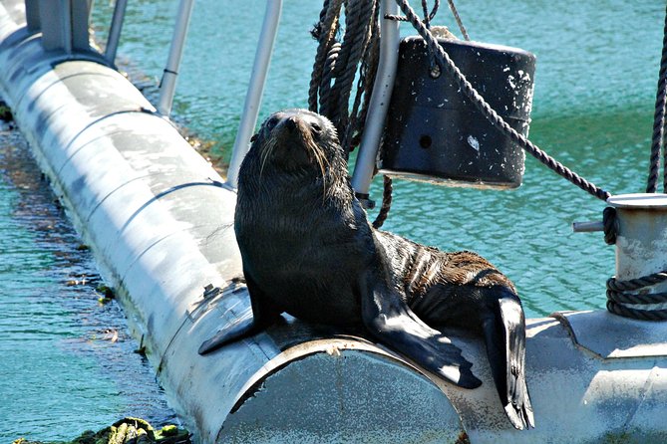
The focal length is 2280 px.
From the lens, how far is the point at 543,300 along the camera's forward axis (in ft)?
38.5

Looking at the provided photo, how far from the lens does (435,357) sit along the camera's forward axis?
7117 mm

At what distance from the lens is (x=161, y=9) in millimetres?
27891

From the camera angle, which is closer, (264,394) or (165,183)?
(264,394)

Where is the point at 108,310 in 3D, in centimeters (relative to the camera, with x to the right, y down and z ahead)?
(-117, 46, 1179)

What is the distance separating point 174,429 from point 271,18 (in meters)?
4.30

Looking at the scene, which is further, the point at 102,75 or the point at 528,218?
the point at 102,75

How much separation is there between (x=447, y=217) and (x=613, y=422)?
7.00 meters

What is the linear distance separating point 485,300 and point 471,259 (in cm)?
51

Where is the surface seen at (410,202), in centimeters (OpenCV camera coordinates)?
(51, -13, 1509)

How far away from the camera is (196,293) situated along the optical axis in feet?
29.6

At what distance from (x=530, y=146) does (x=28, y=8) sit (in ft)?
40.3

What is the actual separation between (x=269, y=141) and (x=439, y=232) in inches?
265

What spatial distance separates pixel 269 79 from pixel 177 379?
12892mm

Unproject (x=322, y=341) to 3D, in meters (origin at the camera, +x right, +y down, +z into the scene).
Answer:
(-0.03, 0.37, 6.96)

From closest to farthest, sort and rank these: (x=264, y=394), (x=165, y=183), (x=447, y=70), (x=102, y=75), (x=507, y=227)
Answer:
(x=264, y=394) < (x=447, y=70) < (x=165, y=183) < (x=507, y=227) < (x=102, y=75)

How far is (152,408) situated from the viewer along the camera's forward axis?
9.34 metres

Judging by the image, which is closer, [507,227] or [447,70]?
[447,70]

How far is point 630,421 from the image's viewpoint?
7418mm

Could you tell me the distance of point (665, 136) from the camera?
9.18 m

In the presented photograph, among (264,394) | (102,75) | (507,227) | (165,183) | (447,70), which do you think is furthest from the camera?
(102,75)

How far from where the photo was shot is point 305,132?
707cm

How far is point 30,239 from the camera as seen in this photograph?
1406 centimetres
